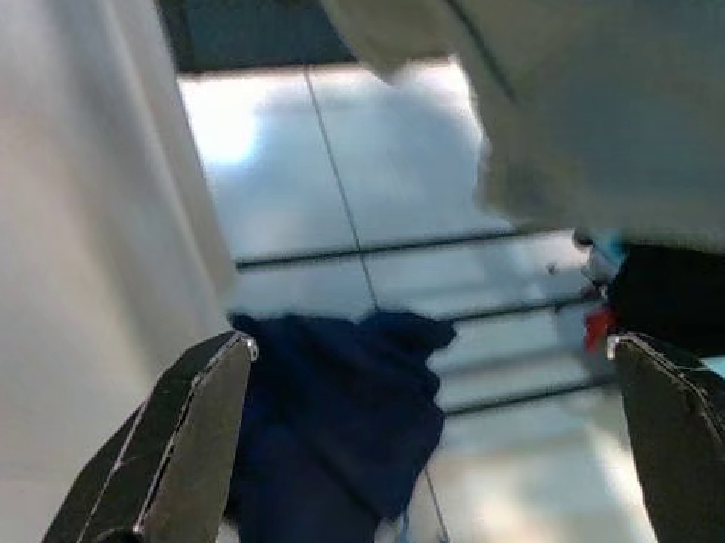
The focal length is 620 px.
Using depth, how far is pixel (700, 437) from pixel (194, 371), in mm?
70 mm.
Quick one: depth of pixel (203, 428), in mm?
87 mm.
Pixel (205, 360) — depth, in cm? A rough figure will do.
9 cm.
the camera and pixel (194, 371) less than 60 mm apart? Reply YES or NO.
NO.
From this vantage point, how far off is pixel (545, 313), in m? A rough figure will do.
0.89 m.
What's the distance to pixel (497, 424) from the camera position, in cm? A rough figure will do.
81 cm.
